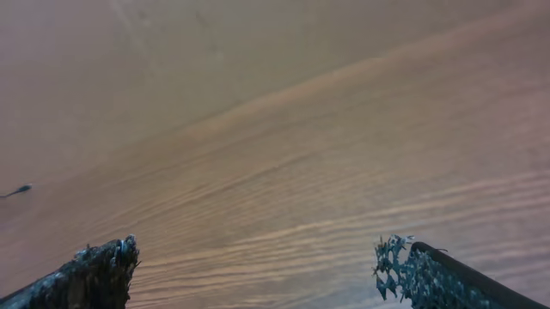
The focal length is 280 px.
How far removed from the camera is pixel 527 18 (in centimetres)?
42.8

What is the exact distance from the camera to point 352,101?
1.437 feet

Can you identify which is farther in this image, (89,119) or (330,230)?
(89,119)

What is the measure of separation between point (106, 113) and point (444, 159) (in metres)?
0.682

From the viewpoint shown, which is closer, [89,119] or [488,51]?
[488,51]

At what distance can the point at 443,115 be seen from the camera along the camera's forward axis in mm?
332

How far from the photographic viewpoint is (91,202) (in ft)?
1.752

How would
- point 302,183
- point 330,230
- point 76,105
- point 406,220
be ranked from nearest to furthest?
point 406,220
point 330,230
point 302,183
point 76,105

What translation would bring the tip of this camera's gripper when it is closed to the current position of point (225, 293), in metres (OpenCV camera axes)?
(-0.044, 0.097, 0.167)

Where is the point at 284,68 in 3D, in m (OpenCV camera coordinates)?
(0.023, -0.174, 0.570)

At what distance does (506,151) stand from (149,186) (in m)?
0.498

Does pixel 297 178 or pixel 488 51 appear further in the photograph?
pixel 488 51

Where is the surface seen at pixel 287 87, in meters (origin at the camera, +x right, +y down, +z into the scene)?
(0.031, -0.138, 0.587)

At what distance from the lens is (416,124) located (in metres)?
0.338

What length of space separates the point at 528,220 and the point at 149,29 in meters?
0.619

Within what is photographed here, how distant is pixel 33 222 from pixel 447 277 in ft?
2.426

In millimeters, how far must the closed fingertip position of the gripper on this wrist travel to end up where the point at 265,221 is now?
222

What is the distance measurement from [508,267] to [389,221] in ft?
0.278

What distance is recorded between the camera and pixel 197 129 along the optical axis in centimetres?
60.9

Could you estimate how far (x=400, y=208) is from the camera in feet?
0.844

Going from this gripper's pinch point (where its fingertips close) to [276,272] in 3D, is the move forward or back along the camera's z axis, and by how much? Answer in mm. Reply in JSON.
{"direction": "forward", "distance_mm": 162}

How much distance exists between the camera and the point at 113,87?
61.4cm

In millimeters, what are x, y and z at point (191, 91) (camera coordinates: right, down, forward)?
(-178, -136, 609)

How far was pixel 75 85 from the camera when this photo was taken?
2.019 ft

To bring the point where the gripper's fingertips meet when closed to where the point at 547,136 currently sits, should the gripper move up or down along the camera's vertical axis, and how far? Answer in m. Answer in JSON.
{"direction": "up", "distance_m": 0.050}

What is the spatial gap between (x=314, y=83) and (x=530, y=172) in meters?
0.374

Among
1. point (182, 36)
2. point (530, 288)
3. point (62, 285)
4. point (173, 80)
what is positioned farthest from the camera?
point (173, 80)
